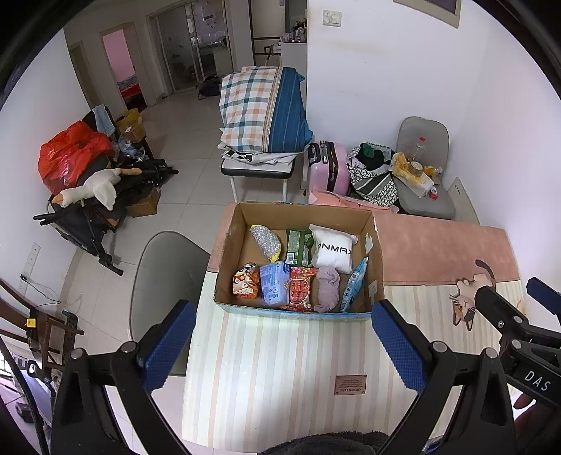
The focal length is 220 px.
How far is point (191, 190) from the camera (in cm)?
170.4
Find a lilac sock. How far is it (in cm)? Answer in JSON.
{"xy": [328, 277], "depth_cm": 46.1}
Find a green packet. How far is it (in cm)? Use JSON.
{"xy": [301, 240], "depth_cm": 53.2}
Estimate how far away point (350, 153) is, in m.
1.168
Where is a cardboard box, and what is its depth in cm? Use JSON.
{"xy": [147, 206], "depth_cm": 152.8}
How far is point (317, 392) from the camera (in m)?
0.380
